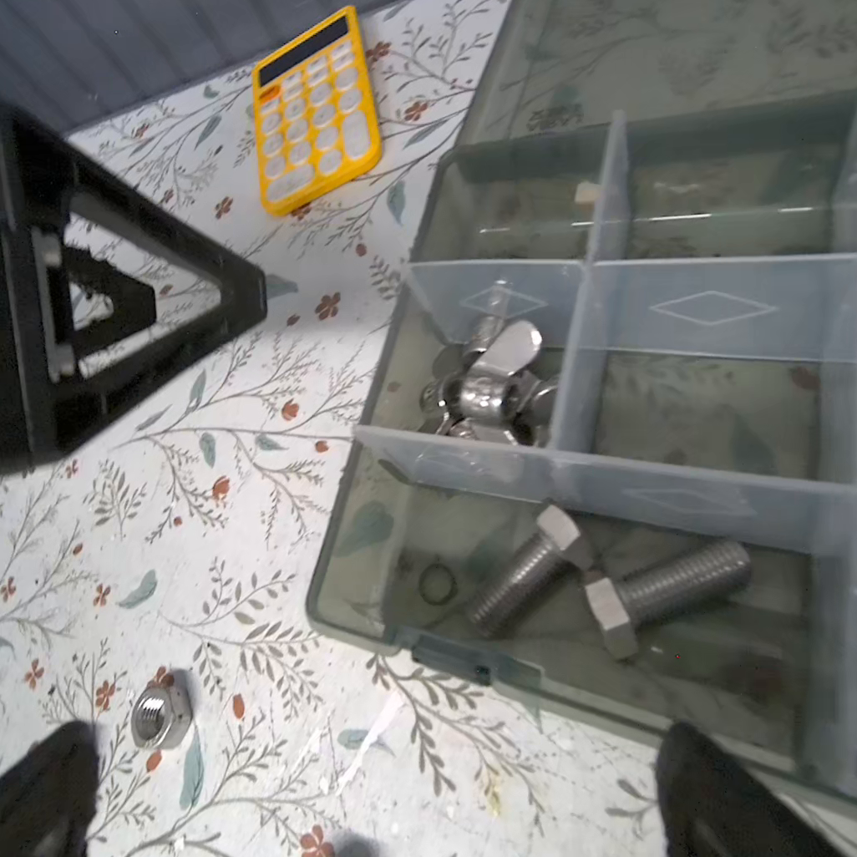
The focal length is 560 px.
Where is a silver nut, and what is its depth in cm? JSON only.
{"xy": [159, 721], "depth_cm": 25.8}
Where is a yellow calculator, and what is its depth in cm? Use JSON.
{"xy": [320, 146], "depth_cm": 35.5}
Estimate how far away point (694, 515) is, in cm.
17.8
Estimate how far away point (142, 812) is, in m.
0.247
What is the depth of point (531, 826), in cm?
18.4
